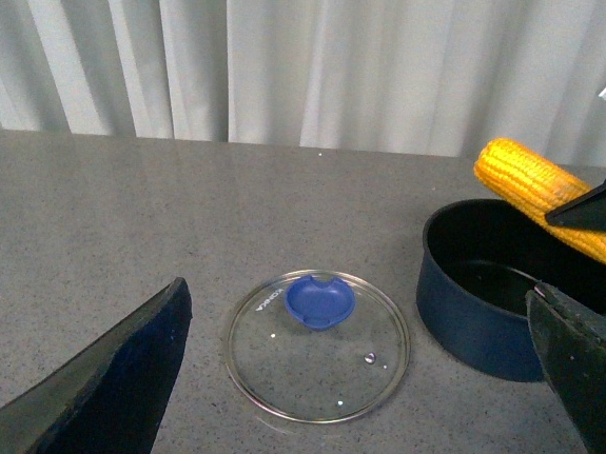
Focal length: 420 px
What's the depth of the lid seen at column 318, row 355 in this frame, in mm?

374mm

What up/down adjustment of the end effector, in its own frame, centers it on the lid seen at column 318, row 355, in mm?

232mm down

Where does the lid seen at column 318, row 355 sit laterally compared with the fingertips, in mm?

6mm to the left

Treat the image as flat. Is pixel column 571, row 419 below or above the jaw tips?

below

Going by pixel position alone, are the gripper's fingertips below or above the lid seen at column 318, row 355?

above

